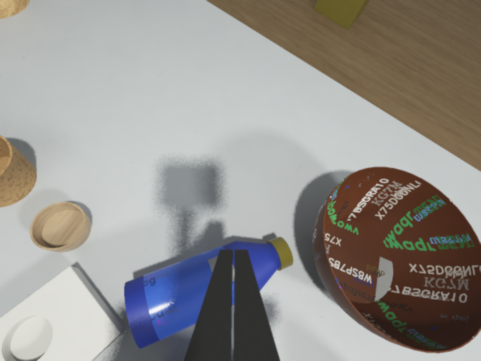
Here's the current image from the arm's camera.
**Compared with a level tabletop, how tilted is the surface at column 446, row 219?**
Approximately 80 degrees

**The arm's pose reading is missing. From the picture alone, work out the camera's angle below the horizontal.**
Approximately 63 degrees

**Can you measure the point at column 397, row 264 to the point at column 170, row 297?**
Approximately 247 millimeters

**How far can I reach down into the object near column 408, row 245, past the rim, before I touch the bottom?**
Approximately 76 millimeters

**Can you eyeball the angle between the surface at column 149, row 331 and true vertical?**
Approximately 50 degrees

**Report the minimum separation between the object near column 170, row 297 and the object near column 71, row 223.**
Approximately 62 millimeters

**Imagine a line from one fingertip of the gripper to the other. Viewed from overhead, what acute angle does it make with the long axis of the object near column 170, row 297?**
Approximately 22 degrees

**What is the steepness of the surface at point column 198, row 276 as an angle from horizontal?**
Approximately 15 degrees

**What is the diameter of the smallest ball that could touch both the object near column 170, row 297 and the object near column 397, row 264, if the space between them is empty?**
Approximately 19 millimeters

